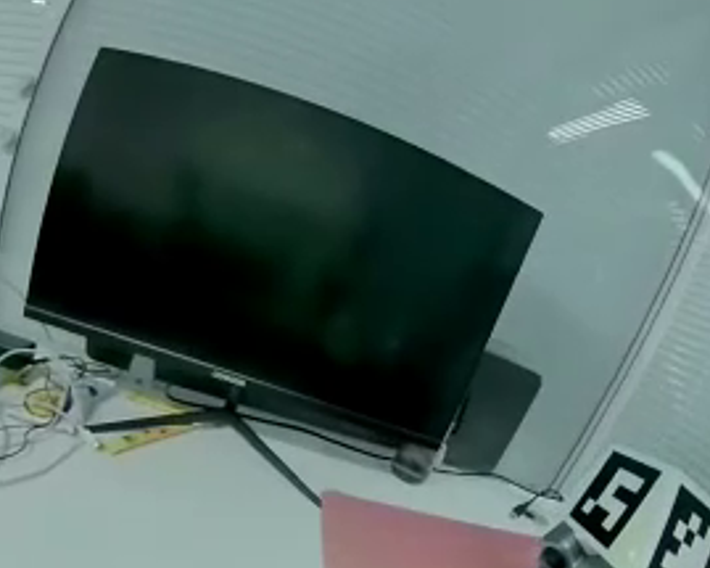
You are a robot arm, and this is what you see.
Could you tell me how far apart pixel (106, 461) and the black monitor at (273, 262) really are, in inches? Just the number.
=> 12.2
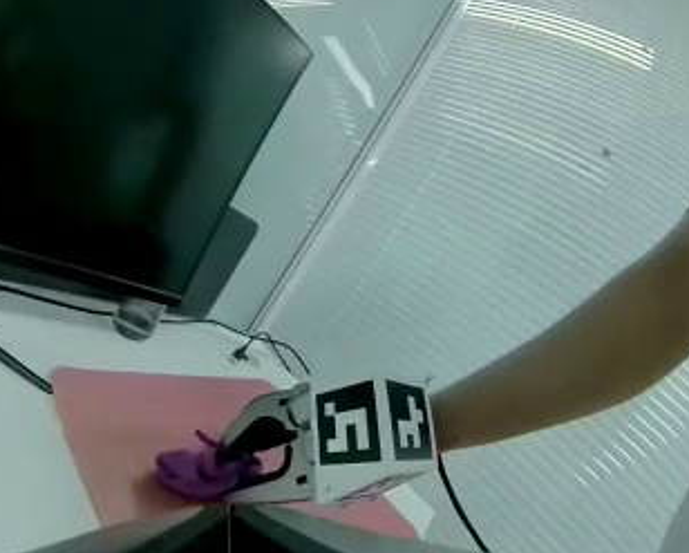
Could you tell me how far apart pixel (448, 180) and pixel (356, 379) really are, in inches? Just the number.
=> 28.3
